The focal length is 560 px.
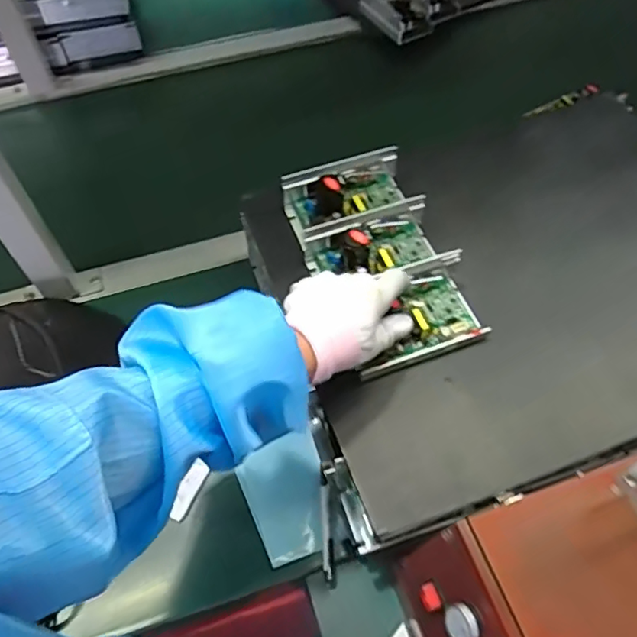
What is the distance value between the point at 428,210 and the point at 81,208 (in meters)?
0.625

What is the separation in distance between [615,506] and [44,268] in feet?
2.142

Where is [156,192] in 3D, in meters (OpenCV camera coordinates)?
(-0.282, -0.220, 0.979)

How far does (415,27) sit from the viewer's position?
987 millimetres

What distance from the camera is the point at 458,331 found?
516 mm

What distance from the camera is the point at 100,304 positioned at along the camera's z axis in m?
0.737

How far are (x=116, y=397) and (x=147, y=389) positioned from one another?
0.022 m

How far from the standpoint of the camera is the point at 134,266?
76.3cm

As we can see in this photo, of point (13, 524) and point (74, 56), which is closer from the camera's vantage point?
point (13, 524)

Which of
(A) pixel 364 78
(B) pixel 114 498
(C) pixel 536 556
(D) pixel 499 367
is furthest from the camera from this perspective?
(A) pixel 364 78

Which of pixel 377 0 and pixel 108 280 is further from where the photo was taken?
pixel 377 0

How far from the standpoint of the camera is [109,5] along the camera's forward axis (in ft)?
3.119

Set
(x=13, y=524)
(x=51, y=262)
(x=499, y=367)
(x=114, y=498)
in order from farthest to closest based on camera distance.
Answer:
(x=51, y=262) → (x=499, y=367) → (x=114, y=498) → (x=13, y=524)

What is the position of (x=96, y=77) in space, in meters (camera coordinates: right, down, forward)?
(-0.394, -0.428, 1.001)

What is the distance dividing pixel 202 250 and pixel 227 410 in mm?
459

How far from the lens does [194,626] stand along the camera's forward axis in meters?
0.557

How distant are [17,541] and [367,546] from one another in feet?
1.005

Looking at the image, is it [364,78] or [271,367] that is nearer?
[271,367]

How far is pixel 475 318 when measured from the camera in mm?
537

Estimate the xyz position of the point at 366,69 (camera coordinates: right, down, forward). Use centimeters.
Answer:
(8.3, -43.0, 97.4)

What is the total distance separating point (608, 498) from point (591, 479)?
0.017 m

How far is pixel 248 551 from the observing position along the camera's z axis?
55.0cm

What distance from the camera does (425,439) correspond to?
483mm
